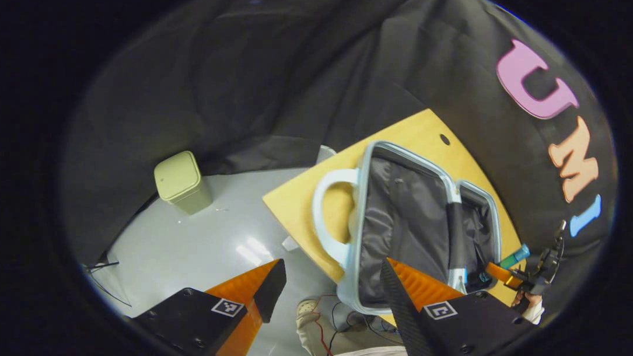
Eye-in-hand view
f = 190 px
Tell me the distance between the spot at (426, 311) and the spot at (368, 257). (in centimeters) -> 22.3 centimeters.
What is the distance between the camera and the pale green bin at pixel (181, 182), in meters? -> 0.634 meters.
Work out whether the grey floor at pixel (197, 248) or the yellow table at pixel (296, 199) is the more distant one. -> The grey floor.
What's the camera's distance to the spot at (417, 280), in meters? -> 0.090 meters.
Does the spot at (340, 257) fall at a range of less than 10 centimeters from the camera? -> No.
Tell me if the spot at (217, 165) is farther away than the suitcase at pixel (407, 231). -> Yes.
